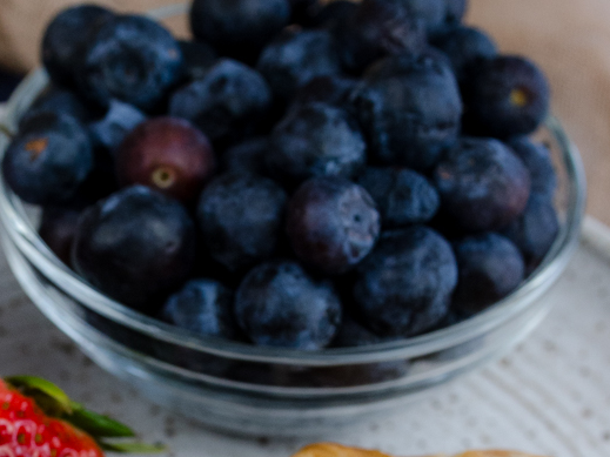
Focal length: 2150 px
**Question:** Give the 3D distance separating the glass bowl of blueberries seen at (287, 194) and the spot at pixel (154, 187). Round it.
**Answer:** 2 cm

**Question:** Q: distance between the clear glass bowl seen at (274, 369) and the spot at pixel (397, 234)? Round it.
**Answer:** 3 cm

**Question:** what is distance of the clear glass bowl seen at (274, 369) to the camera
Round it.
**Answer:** 37 cm

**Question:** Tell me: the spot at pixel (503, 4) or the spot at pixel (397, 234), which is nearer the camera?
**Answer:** the spot at pixel (397, 234)

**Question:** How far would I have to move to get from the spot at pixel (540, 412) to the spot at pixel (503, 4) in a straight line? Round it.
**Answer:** 14 cm

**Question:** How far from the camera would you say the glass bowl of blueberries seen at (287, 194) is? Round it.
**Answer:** 37 cm

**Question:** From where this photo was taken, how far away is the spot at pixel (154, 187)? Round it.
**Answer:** 37 cm

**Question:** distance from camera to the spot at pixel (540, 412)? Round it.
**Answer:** 41 cm

